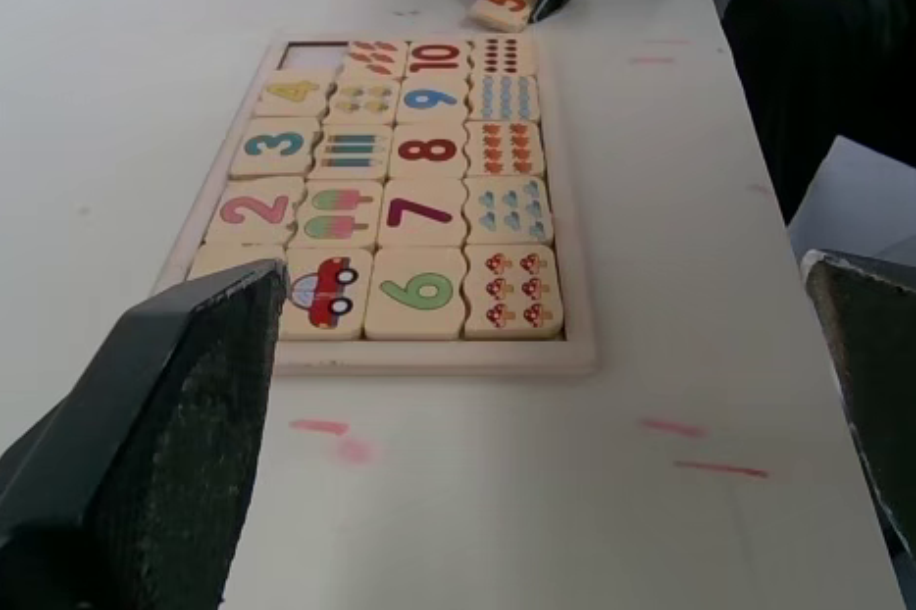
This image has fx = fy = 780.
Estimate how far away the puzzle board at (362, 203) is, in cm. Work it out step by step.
Physical span ≈ 13.0 cm
Endpoints: (197, 203), (575, 203)
Apparent span = 575 - 197 = 378 px
Depth = focal length × physical span / apparent span = 780 × 13.0 / 378 = 26.8 cm
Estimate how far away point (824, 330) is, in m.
0.099
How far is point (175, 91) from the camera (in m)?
0.330
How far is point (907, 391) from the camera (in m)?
0.080
